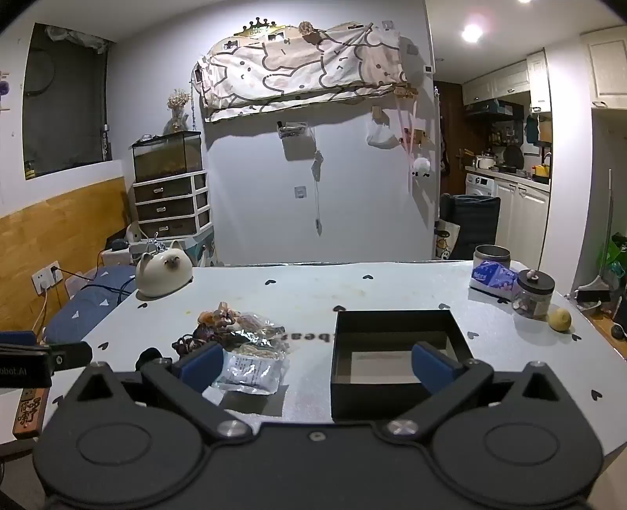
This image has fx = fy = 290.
The spot at pixel column 113, row 62 lies at roughly 41.5 in from the camera.
The spot at pixel column 302, row 63 lies at roughly 42.6 in from the camera.
The spot at pixel column 325, row 290 lies at roughly 27.9 in from the camera.
